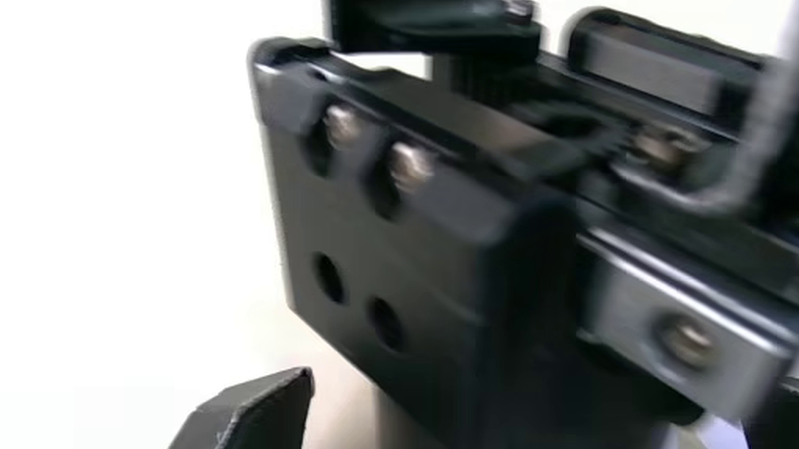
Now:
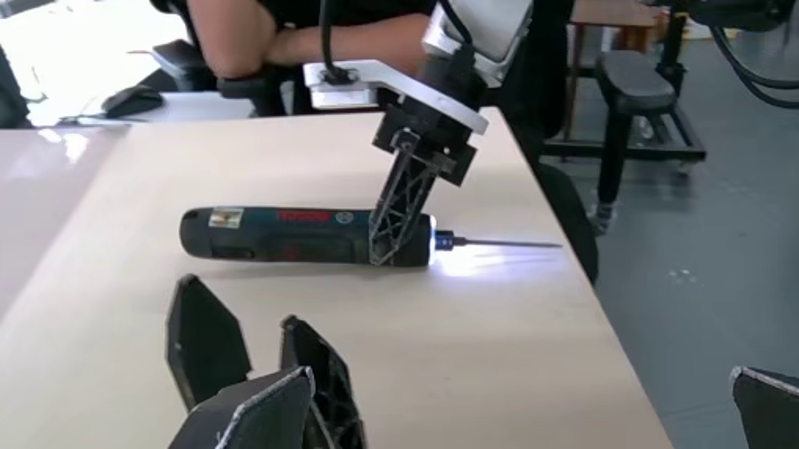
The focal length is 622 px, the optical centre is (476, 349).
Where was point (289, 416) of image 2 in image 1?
on the gripper
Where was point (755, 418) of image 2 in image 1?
on the gripper
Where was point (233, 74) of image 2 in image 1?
out of view
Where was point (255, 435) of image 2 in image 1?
on the gripper
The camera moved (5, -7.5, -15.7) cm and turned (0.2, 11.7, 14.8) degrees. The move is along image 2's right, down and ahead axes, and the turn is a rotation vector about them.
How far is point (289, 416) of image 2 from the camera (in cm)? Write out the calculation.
Match in image 1: it moves with the camera, so can't triangulate
Depth ≈ 9.0 cm
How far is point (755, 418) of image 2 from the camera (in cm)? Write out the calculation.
Match in image 1: it moves with the camera, so can't triangulate
Depth ≈ 9.3 cm
